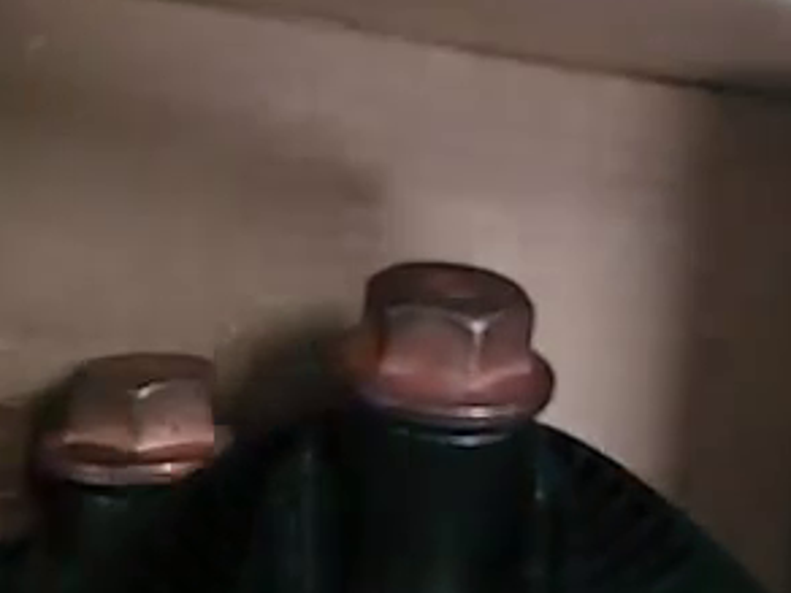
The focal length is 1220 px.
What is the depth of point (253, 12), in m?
0.127
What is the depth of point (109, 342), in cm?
12.8
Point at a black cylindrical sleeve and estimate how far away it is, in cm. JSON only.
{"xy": [413, 553], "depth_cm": 11.4}
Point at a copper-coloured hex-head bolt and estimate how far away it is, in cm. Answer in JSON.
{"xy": [442, 342], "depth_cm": 10.9}
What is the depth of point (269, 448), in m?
0.118
